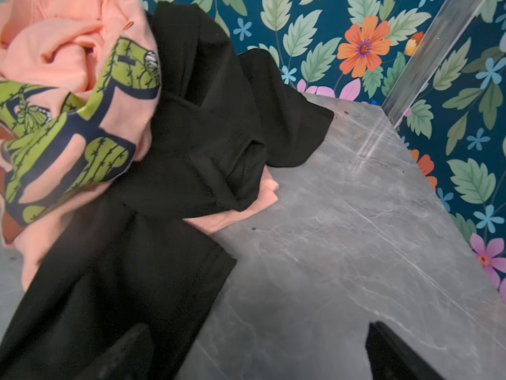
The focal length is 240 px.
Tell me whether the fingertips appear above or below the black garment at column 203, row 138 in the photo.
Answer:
Below.
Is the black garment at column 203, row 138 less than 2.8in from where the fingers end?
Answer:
No.
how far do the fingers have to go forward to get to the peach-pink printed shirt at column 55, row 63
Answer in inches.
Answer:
Approximately 5.9in.
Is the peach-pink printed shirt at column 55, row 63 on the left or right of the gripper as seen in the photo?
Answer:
Left.
